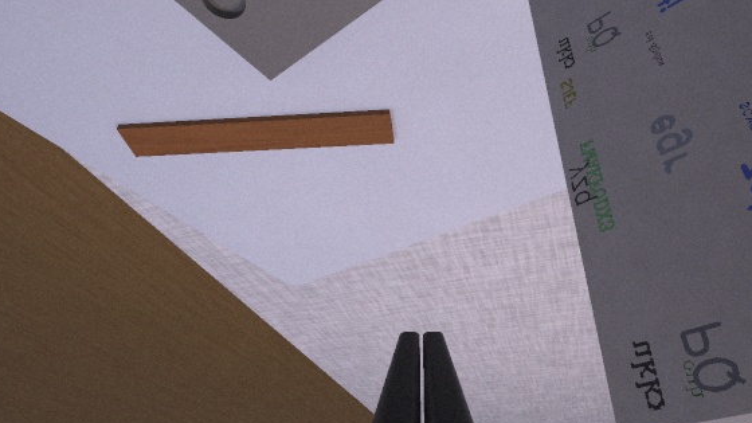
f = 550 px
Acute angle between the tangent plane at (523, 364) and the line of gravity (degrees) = 90
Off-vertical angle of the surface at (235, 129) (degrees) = 88
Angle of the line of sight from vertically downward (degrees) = 52
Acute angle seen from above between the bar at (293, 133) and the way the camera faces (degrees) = 80
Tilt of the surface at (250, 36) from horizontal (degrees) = 0
